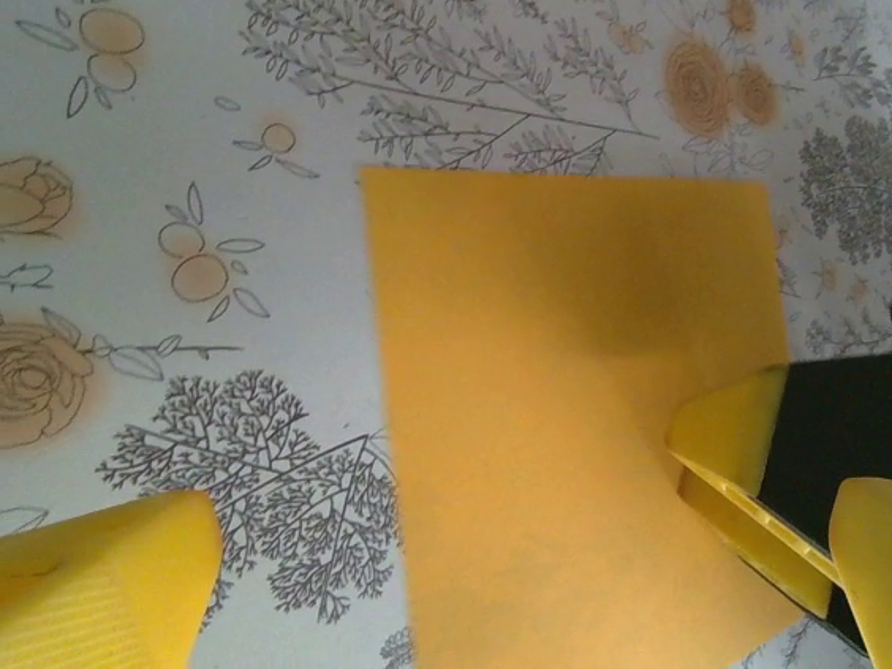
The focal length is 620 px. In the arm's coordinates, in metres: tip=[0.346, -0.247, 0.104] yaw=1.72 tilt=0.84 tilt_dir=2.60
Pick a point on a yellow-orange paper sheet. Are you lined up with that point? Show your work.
Yellow-orange paper sheet: at (554, 312)
Spot straight below the gripper: (333, 464)
Offset right in the picture ≈ 0.075 m
Offset up in the picture ≈ 0.045 m
Picture right, in the arm's axes = (cos(yaw), sin(yaw)) = (cos(1.72), sin(1.72)) = (-0.149, 0.989)
Picture up, in the arm's axes = (-sin(yaw), cos(yaw)) = (-0.989, -0.149)
Move = offset right × picture right + offset up × picture up = 0.075 × (-0.149, 0.989) + 0.045 × (-0.989, -0.149) = (-0.056, 0.067) m
Goal = tip + move = (0.346, -0.247) + (-0.056, 0.067) = (0.290, -0.180) m
Length of the move = √((-0.056)² + 0.067²) = 0.087 m
Lined up (within 0.02 m)? 0.087 ≥ 0.02, so no
